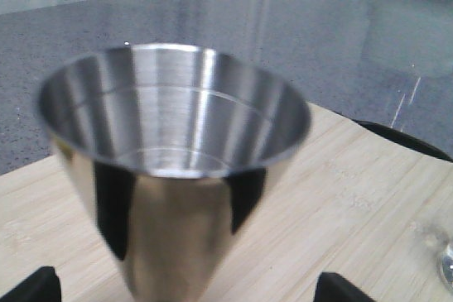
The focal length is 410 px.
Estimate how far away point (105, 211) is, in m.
0.066
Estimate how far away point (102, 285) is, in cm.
17.9
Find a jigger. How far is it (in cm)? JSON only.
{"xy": [174, 136], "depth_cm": 9.2}
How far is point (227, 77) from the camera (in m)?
0.087
